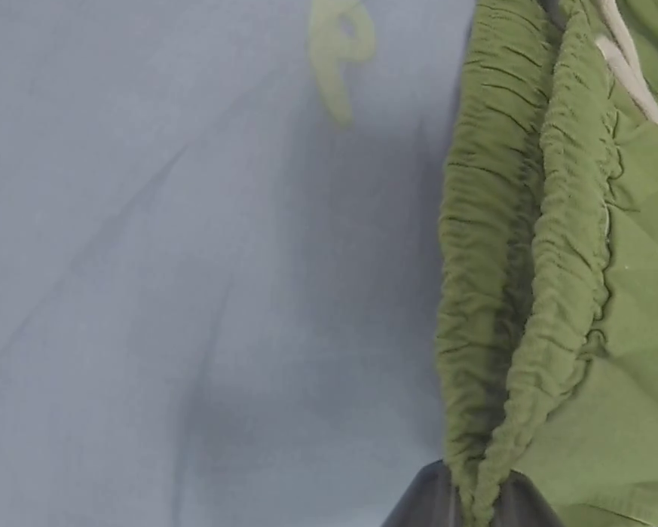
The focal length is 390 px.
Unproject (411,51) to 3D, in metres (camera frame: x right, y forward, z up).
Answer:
(0.022, 0.113, 0.067)

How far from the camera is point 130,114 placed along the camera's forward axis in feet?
0.301

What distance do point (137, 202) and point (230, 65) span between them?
0.040m

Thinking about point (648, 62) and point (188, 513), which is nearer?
point (188, 513)

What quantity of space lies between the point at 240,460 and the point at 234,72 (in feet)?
0.322

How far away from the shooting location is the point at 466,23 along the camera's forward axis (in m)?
0.118

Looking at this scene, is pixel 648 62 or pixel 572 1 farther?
pixel 648 62

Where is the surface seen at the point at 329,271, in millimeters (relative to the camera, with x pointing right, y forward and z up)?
(0, 107, -2)

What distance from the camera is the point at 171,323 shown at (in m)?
0.095

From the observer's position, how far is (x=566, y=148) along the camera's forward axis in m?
0.086

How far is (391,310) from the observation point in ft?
0.369

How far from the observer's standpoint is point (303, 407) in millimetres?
104

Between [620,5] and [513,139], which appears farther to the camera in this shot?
[620,5]

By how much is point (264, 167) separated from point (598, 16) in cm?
12.8

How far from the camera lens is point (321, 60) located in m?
0.105

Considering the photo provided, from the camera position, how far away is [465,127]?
106mm

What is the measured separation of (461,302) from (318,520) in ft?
0.249

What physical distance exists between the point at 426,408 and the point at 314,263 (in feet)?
0.185

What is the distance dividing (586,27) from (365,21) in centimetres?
7.0

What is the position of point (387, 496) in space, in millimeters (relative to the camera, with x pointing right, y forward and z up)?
(14, 111, -72)

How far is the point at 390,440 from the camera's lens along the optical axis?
4.39 inches
